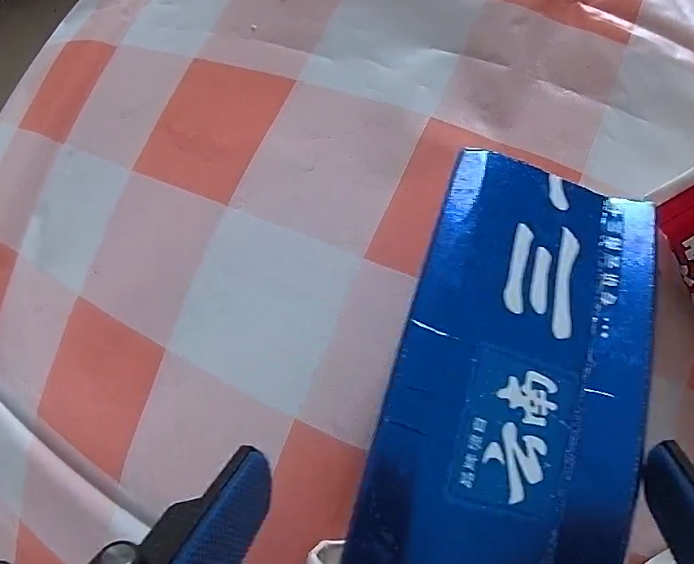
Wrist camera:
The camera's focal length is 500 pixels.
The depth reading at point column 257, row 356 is 165 millimeters.
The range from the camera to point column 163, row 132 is 197 millimeters.
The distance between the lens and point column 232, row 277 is 174 millimeters.
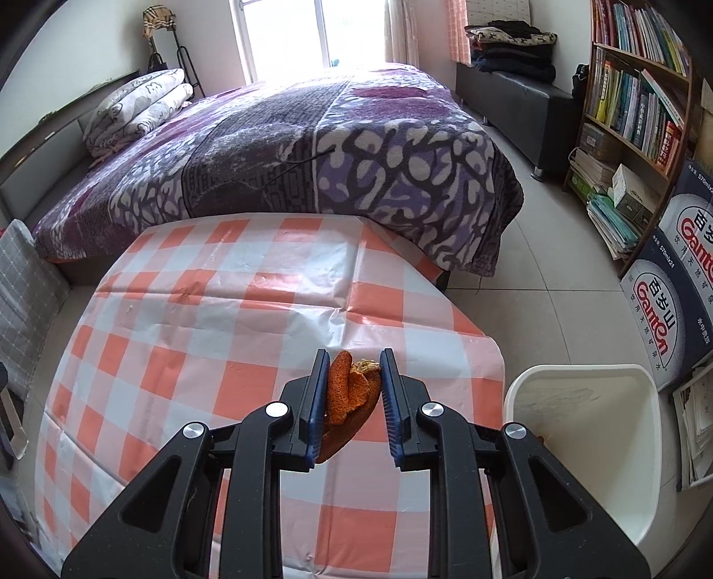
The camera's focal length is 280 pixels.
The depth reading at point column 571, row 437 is 289 millimeters.
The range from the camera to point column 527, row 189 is 853 millimeters.
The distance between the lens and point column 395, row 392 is 87 millimeters.
